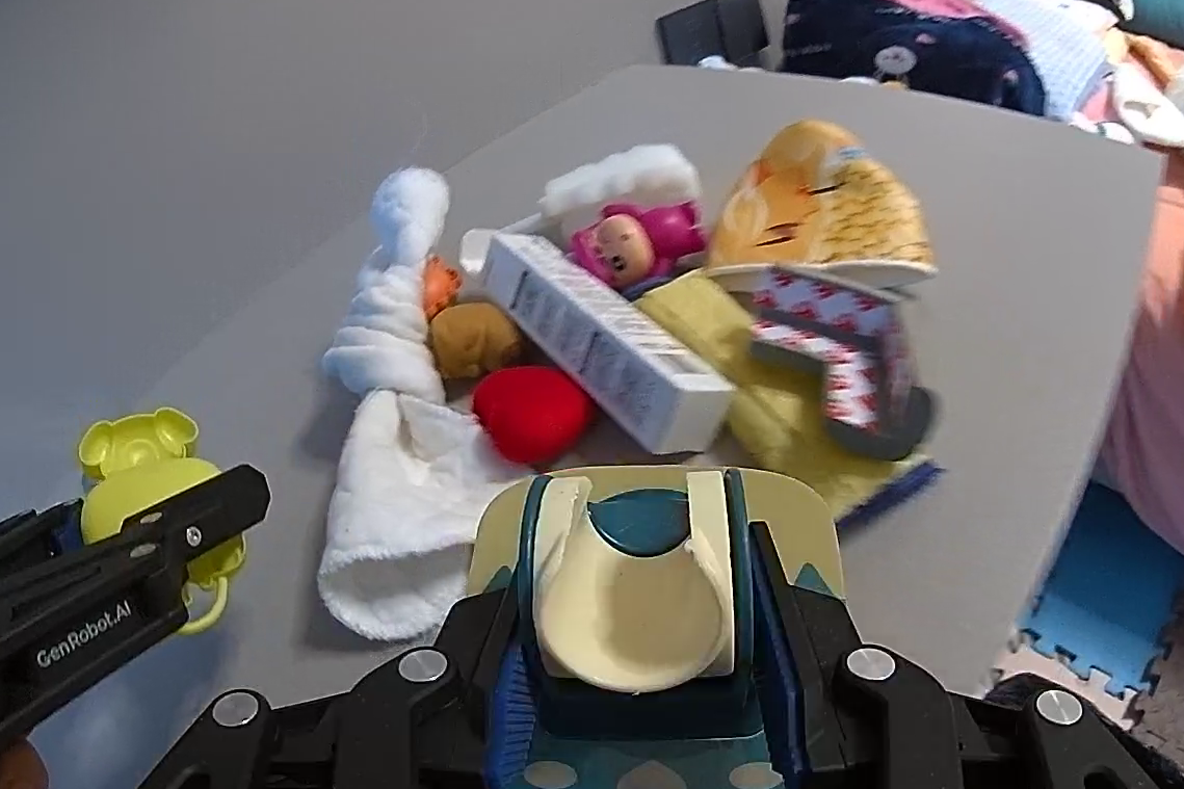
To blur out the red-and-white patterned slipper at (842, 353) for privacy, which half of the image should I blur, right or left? right
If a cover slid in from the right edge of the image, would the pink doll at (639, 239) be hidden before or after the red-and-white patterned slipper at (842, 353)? after
